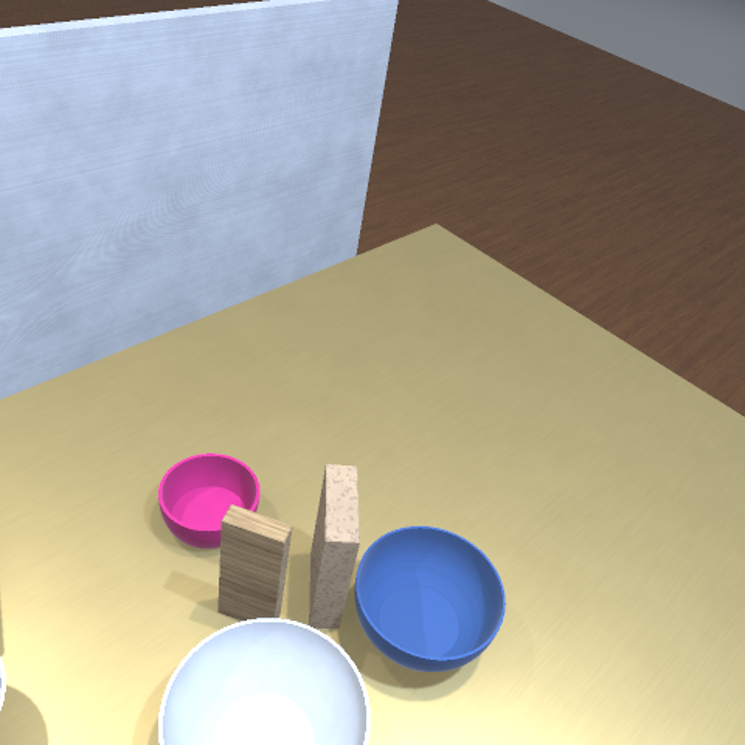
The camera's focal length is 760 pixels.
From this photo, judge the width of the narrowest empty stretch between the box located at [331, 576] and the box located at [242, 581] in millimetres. around 23 millimeters
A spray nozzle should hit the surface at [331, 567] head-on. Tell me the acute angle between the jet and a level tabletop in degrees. around 0°
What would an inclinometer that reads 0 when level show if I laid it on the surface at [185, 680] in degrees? around 66°
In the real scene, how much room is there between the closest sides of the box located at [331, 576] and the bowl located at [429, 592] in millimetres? around 6 millimeters
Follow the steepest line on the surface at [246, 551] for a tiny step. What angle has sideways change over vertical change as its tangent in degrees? around 0°
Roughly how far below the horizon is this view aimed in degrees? around 41°
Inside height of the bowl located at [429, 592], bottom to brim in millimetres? around 49 millimeters
